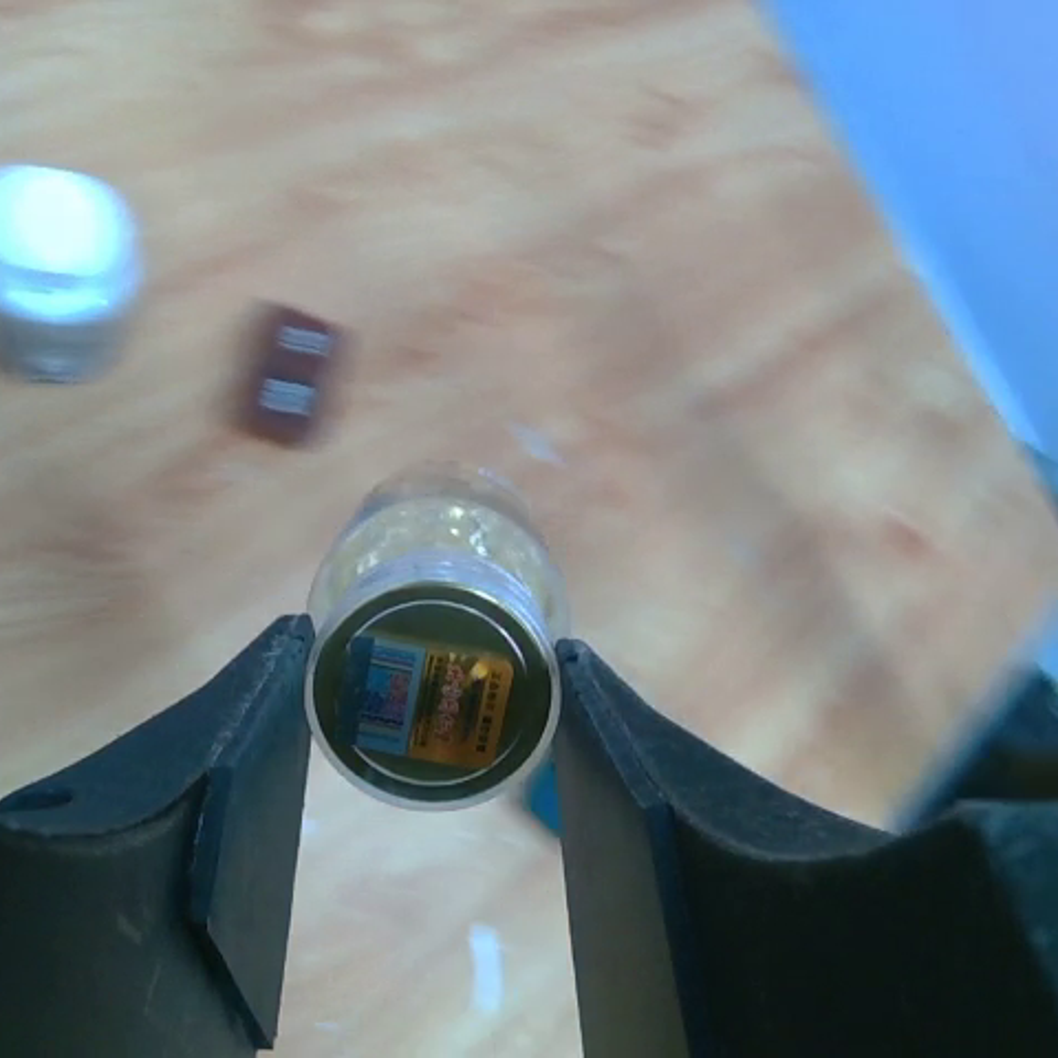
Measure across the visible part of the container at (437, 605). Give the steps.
Actual size ≈ 3.6 cm
Edge pixels: (319, 630), (554, 642)
Size in pixels = √((554 - 319)² + (642 - 630)²) = 235 px
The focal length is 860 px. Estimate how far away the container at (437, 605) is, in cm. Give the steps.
Distance = focal length · actual size / size in pixels = 860 · 3.6 / 235 = 13.2 cm
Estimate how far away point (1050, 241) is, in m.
0.64
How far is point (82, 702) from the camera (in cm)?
33.4
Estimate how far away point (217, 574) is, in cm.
36.7
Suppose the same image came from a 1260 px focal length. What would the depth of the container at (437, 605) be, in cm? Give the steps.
Distance = focal length · actual size / size in pixels = 1260 · 3.6 / 235 = 19.3 cm
